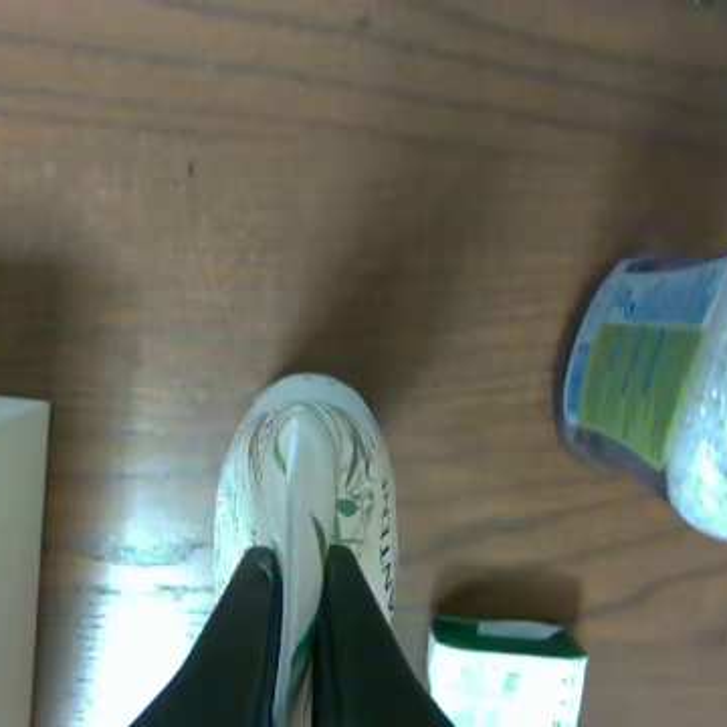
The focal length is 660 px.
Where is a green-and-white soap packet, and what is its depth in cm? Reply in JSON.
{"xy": [507, 665], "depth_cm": 24.0}
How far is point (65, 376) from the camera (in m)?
0.27
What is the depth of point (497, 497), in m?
0.27
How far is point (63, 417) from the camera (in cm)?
27.0
